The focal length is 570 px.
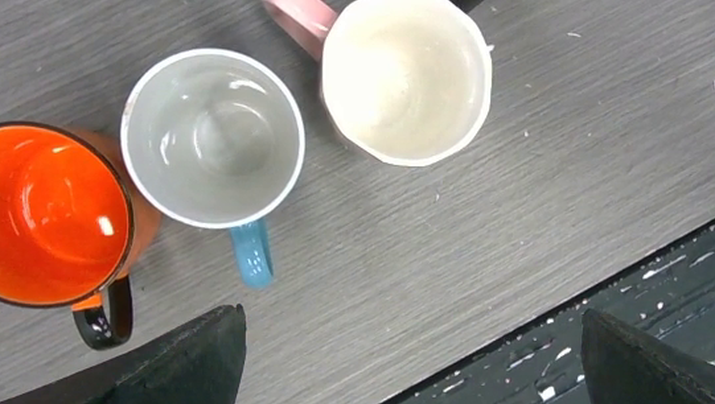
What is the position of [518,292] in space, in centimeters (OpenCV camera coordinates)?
(12.0, 6.7, 41.2)

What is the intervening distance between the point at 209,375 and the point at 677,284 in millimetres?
417

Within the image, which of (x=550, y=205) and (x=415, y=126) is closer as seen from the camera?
(x=415, y=126)

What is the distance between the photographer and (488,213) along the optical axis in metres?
0.403

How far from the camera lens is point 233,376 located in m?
0.141

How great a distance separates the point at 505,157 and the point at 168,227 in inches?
9.07

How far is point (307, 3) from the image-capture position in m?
0.278

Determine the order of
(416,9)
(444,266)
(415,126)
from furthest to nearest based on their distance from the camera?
(444,266) > (415,126) > (416,9)

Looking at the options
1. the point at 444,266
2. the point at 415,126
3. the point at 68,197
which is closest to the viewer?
the point at 415,126

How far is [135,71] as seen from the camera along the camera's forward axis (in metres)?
0.367

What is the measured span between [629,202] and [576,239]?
51 mm

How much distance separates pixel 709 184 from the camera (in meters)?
0.423

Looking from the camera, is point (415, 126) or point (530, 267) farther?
point (530, 267)

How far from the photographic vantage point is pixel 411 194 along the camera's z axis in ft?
1.295

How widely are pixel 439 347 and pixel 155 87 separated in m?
0.256

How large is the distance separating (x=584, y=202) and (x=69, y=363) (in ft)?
1.211

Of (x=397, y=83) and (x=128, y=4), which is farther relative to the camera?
(x=128, y=4)

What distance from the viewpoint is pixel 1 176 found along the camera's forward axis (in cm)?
33.4

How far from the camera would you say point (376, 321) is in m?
0.400

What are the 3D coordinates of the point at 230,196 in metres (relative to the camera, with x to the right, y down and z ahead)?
(-0.068, -0.002, 0.321)

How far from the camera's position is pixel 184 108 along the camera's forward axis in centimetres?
33.4

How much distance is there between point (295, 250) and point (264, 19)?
5.80 inches

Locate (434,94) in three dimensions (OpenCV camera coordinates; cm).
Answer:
(4.2, -5.7, 30.7)
